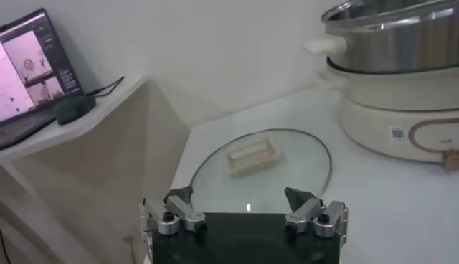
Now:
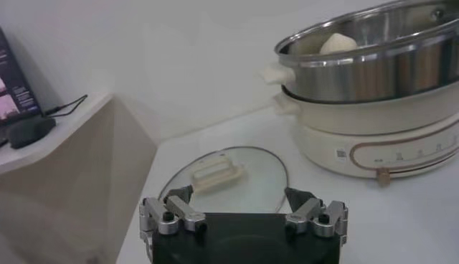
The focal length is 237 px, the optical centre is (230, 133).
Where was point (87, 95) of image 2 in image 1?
[123, 77]
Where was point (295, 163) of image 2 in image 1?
[338, 146]
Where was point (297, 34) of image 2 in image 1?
[346, 2]
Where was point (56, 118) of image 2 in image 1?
[96, 98]
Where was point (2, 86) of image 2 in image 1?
[49, 68]
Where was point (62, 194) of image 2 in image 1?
[101, 173]
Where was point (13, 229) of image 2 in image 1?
[61, 203]
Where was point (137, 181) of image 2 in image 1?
[170, 163]
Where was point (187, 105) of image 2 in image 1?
[221, 87]
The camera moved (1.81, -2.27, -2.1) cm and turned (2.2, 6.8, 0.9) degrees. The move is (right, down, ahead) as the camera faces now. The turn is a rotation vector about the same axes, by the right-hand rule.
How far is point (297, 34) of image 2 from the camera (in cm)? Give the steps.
Match in image 1: (346, 2)
Lens distortion: small
Without the rotation = (346, 2) rotated by (-2.2, -6.8, -0.9) degrees = (309, 18)
Shift in y = 18 - 34 = -16 px
Pixels from centre = 18 - 133 = -115 px
Depth = (focal length * move down - pixels from centre * move ahead) / shift = (237 * (-2.27) - (-115) * (-2.1)) / (-16) = (-537.99 - 241.5) / (-16) = -779.49 / (-16) = 48.7 cm
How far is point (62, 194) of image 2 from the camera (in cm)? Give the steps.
Match in image 1: (101, 173)
Lens distortion: small
Without the rotation = (101, 173) rotated by (-2.2, -6.8, -0.9) degrees = (61, 188)
Shift in y = 188 - 194 = -6 px, too small to triangulate
Depth: about 82.8 cm
